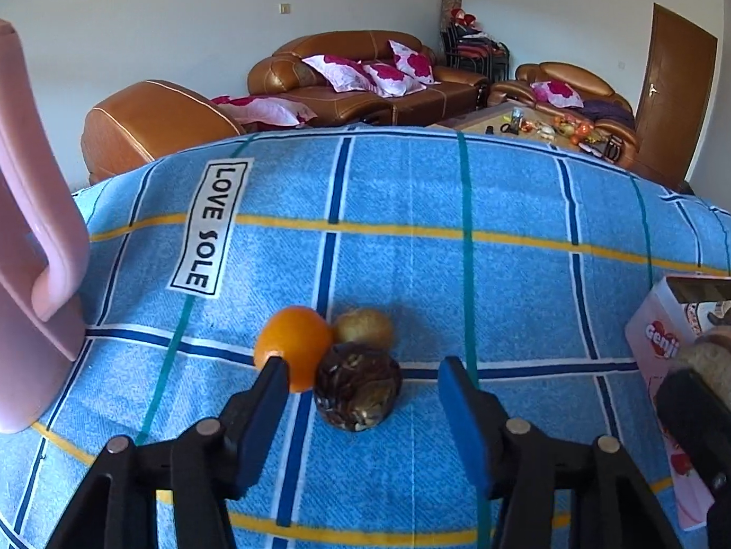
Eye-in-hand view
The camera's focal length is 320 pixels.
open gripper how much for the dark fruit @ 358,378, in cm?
3.3 cm
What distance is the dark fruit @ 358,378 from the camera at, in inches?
4.7 in
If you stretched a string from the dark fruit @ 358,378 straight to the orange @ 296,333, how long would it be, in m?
0.034 m
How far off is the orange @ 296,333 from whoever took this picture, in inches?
5.3 in
